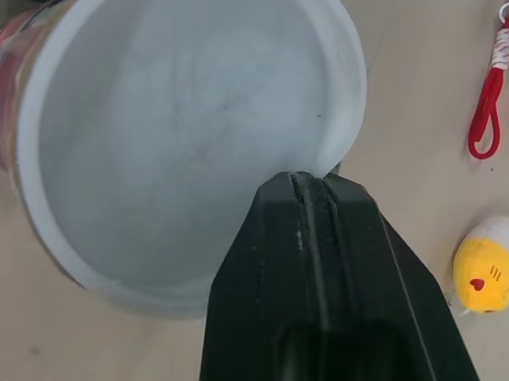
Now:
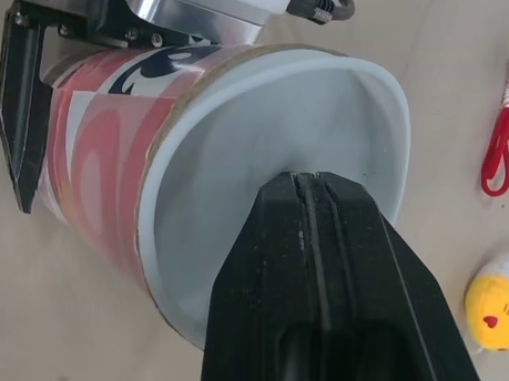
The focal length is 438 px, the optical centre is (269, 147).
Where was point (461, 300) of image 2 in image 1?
[449, 264]
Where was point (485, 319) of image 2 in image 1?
[471, 282]
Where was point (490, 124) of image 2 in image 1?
[478, 84]
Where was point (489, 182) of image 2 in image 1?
[476, 144]
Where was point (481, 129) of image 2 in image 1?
[468, 89]
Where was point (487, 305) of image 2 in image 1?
[474, 268]
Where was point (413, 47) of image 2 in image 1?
[394, 3]
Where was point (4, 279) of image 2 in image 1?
out of view
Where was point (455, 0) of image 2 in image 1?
out of view
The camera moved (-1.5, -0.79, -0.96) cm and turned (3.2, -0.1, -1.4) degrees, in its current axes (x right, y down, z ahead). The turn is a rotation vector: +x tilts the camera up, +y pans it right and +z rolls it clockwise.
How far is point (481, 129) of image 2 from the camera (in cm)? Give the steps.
Match in image 1: (468, 89)
Lens distortion: small
Without the rotation = (468, 89) rotated by (-3.2, 0.1, 1.4) degrees = (469, 119)
Parallax in x = 469 - 481 = -12 px
Pixels from centre = 469 - 269 = 200 px
Depth = (focal length * move right - pixels from centre * move ahead) / parallax = (438 * (-1.5) - 200 * (-0.96)) / (-12) = (-657 - (-192)) / (-12) = -465 / (-12) = 38.8 cm
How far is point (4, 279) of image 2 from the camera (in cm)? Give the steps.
Match in image 1: out of view, so can't triangulate
Estimated depth ~ 19.0 cm
